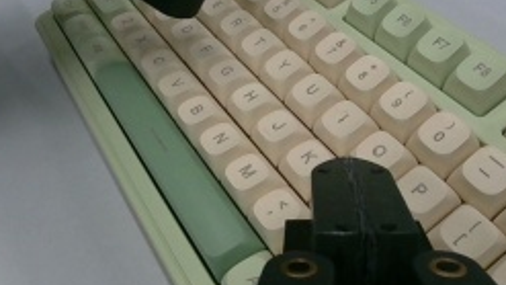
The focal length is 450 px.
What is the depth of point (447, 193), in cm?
13.3
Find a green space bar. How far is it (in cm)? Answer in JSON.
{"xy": [224, 236], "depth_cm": 13.8}
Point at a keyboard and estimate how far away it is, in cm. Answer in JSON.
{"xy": [314, 70], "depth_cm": 17.7}
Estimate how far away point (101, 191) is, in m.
0.19
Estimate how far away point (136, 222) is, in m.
0.18
